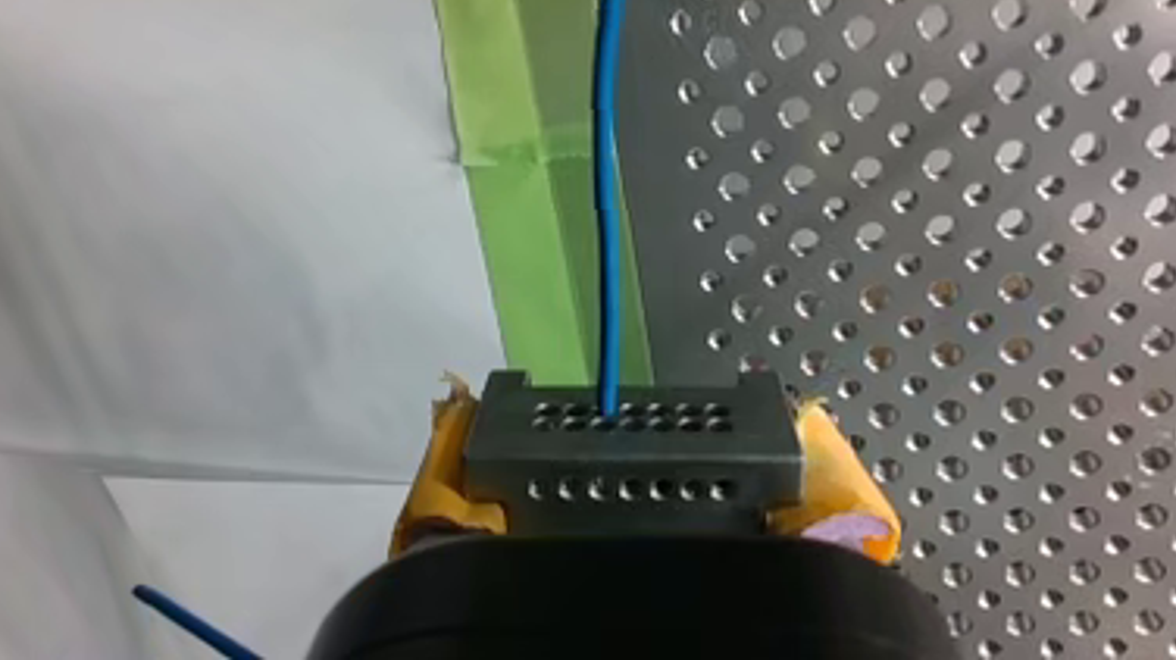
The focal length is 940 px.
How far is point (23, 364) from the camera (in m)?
0.38
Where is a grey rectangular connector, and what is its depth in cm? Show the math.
Position in the image: (633, 433)
Edge pixels: (467, 455), (799, 455)
Size in the image = 799 - 467 = 332 px
True size: about 4.0 cm
Distance = focal length * true size / size in the image = 940 * 4.0 / 332 = 11.3 cm
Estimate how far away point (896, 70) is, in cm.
27.5
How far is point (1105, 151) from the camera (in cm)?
26.9
